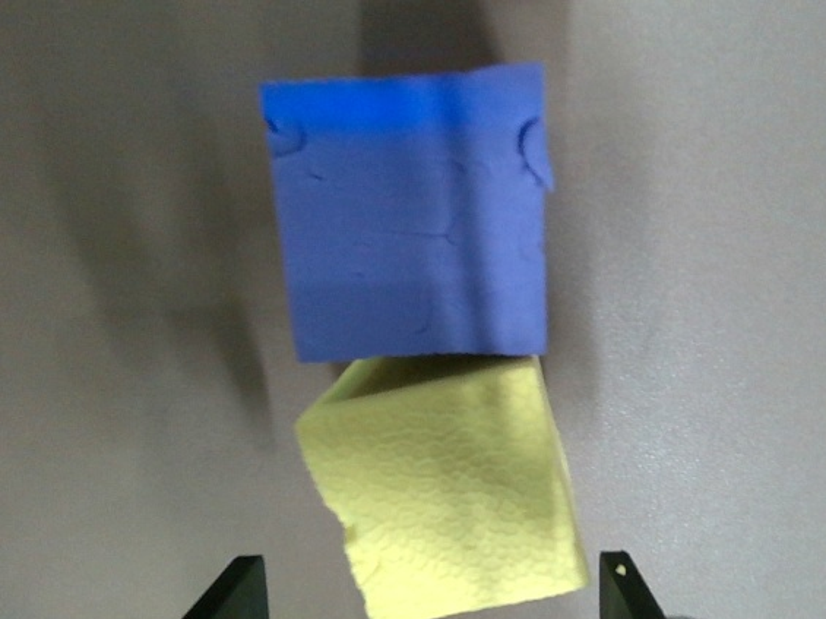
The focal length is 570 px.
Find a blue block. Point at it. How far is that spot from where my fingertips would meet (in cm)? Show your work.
Where the fingertips would meet: at (434, 559), depth ≈ 16.4 cm
Blue block: at (414, 179), depth ≈ 12.2 cm
Forward = object depth - fingertip depth = 12.2 - 16.4 = -4.2 cm
Right of the fingertips ≈ -0.1 cm
Down from the fingertips ≈ -9.7 cm
Total distance = √(forward² + right² + down²) = √((-4.2)² + (-0.1)² + (-9.7)²) = 10.6 cm
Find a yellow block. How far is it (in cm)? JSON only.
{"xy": [433, 454], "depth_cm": 13.3}
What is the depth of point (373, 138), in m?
0.121
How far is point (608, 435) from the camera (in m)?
0.194
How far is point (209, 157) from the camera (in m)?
0.179
